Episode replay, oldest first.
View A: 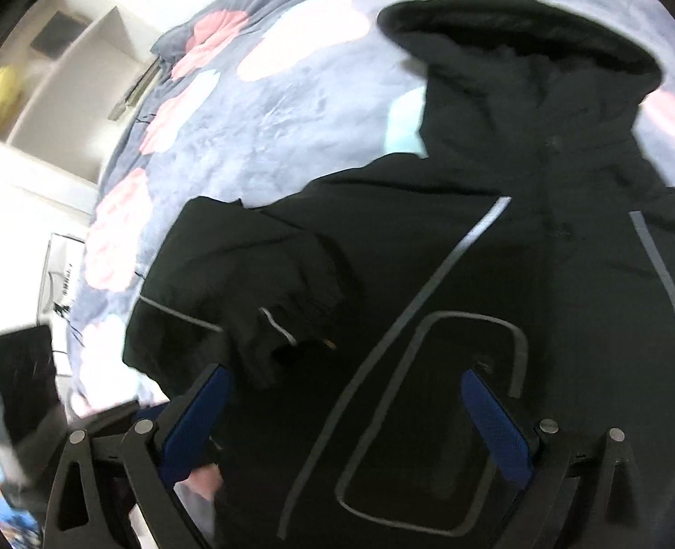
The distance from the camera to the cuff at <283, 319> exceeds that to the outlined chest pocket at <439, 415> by 5.2 centimetres.
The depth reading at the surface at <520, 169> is 17.1 centimetres.
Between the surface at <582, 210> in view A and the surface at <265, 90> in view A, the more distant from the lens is the surface at <265, 90> in view A.
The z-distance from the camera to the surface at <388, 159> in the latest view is 21.6 centimetres.
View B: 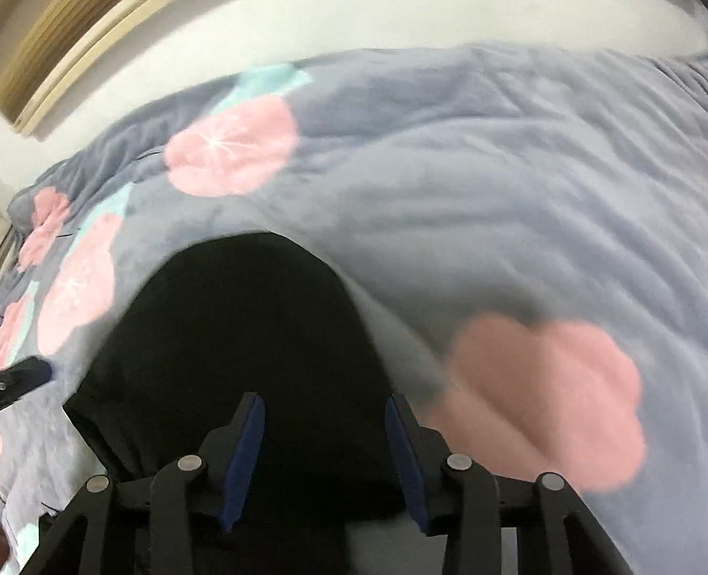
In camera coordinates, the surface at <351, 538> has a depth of 13.3 centimetres.
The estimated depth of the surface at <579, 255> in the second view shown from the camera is 19.0 centimetres.
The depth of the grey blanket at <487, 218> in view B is 22.5 centimetres.
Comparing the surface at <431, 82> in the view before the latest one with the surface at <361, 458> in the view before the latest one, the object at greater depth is the surface at <431, 82> in the view before the latest one.
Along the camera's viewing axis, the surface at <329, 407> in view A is 19.9 centimetres out.
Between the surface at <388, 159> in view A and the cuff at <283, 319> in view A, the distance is 15.6 centimetres.
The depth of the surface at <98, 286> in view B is 31.4 centimetres.
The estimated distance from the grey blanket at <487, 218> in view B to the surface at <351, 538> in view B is 22.5 centimetres.
